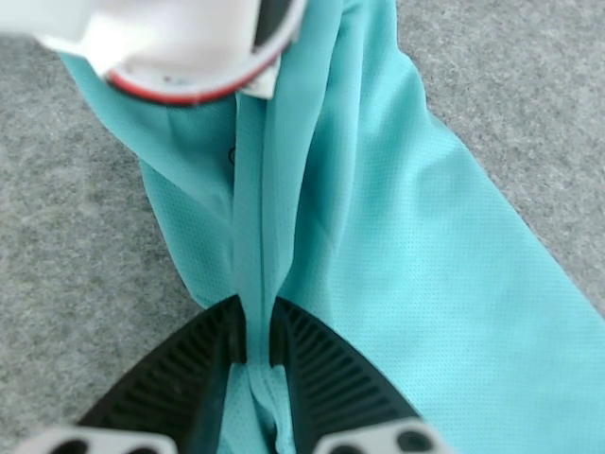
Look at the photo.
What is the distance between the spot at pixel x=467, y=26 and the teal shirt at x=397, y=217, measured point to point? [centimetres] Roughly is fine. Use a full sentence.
From the spot at pixel x=467, y=26 to the teal shirt at x=397, y=217 it is 10 cm.
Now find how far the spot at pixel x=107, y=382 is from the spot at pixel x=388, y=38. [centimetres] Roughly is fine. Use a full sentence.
As the crow flies, the spot at pixel x=388, y=38 to the spot at pixel x=107, y=382 is 16 cm.
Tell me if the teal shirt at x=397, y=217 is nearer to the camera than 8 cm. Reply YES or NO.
NO
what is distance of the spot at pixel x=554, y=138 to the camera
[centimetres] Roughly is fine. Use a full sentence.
From where the picture was taken, the spot at pixel x=554, y=138 is about 18 cm away.
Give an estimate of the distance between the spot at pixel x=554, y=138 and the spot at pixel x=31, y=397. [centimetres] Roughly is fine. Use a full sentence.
The straight-line distance between the spot at pixel x=554, y=138 and the spot at pixel x=31, y=397 is 22 cm.
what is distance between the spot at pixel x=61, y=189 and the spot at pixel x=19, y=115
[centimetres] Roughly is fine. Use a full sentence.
The estimated distance from the spot at pixel x=19, y=115 to the spot at pixel x=61, y=189 is 3 cm.
